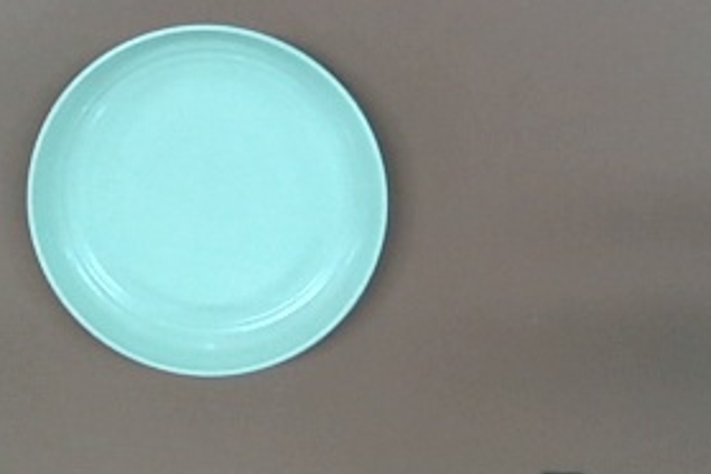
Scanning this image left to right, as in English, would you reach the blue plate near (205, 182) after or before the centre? before
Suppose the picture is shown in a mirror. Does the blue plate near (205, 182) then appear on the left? no
